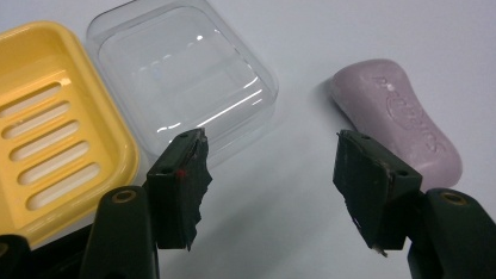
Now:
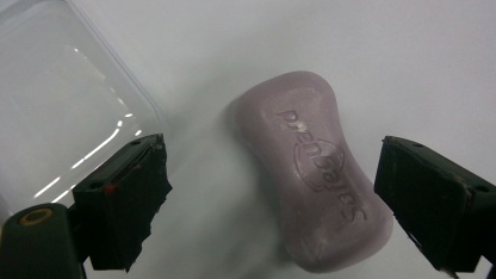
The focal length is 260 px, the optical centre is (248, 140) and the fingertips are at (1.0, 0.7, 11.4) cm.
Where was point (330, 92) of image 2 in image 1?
[405, 72]
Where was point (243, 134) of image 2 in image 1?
[342, 94]
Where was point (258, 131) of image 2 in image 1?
[357, 89]
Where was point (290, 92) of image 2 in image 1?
[379, 65]
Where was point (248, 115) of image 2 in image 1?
[348, 80]
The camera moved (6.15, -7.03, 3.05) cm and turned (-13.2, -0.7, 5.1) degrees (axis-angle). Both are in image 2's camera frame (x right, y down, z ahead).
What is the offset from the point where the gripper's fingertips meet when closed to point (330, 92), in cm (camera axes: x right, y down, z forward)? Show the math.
Same point in image 1: (405, 72)
Lens distortion: small
With the camera's turn undone = (405, 72) rotated by (13.2, 0.7, -5.1) degrees = (415, -14)
Parallax in y = -14 - 92 = -106 px
Pixels from centre = -14 - 140 = -154 px
Depth = (focal length * move down - pixels from centre * move ahead) / parallax = (260 * (-7.03) - (-154) * 3.05) / (-106) = (-1827.8 - (-469.7)) / (-106) = -1358.1 / (-106) = 12.8 cm
Right of the camera = (x - centre x) * depth / focal length = (330 - 248) * 12.8 / 260 = 4.0 cm
Down from the camera = (y - centre y) * depth / focal length = (92 - 140) * 12.8 / 260 = -2.4 cm
Offset = (right, down, depth) - fingertips = (4.0, -2.4, 12.8) - (1.0, 0.7, 11.4) = (3.0, -3.1, 1.4) cm
Between the fingers? no
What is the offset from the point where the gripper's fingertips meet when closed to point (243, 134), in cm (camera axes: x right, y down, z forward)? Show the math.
Same point in image 1: (342, 94)
Lens distortion: small
With the camera's turn undone = (342, 94) rotated by (13.2, 0.7, -5.1) degrees = (345, 19)
Parallax in y = 19 - 134 = -115 px
Pixels from centre = 19 - 140 = -121 px
Depth = (focal length * move down - pixels from centre * move ahead) / parallax = (260 * (-7.03) - (-121) * 3.05) / (-115) = (-1827.8 - (-369.05)) / (-115) = -1458.75 / (-115) = 12.7 cm
Right of the camera = (x - centre x) * depth / focal length = (243 - 248) * 12.7 / 260 = -0.2 cm
Down from the camera = (y - centre y) * depth / focal length = (134 - 140) * 12.7 / 260 = -0.3 cm
Offset = (right, down, depth) - fingertips = (-0.2, -0.3, 12.7) - (1.0, 0.7, 11.4) = (-1.2, -1.0, 1.3) cm
Between the fingers? no
